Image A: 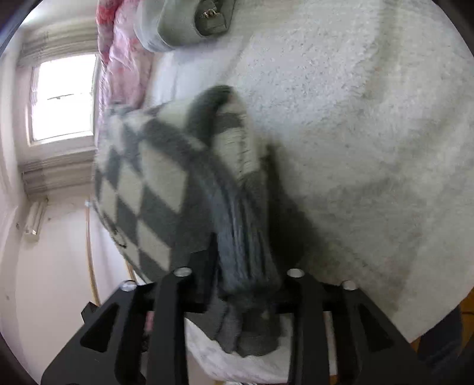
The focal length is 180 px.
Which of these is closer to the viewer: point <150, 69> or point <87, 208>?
point <150, 69>
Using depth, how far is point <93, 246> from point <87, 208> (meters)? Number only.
0.60
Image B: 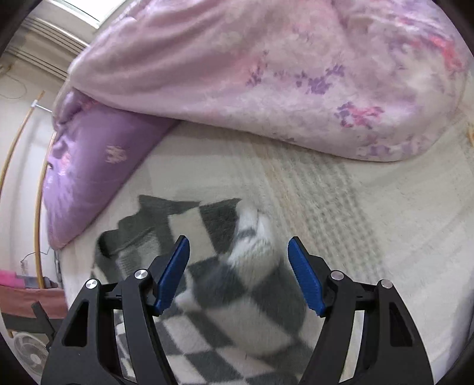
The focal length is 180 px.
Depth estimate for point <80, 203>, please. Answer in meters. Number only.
0.27
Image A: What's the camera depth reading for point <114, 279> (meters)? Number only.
1.57
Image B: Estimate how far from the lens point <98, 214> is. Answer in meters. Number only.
0.29
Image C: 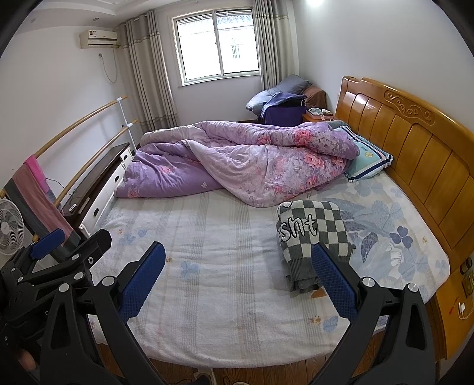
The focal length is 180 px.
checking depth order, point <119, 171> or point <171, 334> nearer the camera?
point <171, 334>
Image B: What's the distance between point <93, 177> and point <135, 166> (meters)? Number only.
0.09
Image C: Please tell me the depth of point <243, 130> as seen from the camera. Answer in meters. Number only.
1.24
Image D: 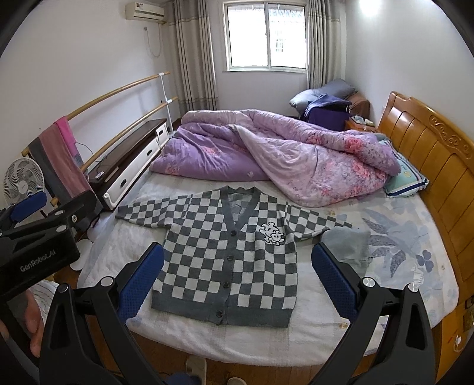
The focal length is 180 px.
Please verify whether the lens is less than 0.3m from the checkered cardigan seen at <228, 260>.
No
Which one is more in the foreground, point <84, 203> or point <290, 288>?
point <84, 203>
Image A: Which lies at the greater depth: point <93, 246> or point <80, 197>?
point <80, 197>
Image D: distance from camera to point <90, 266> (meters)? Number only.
0.62
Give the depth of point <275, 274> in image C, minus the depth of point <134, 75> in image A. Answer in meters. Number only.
0.18
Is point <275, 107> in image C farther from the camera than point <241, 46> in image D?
No
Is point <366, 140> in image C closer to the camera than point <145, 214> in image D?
No
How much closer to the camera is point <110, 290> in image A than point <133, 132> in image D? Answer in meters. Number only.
0.65
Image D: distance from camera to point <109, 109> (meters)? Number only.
1.57
